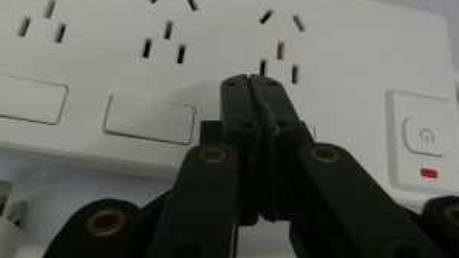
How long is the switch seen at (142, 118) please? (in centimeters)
Roughly 2.8 centimeters

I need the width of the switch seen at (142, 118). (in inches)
Roughly 0.5 inches

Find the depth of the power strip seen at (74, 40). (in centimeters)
Roughly 12.1 centimeters

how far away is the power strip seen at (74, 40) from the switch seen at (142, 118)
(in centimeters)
Roughly 3.9 centimeters

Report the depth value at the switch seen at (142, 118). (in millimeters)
Roughly 115 millimeters

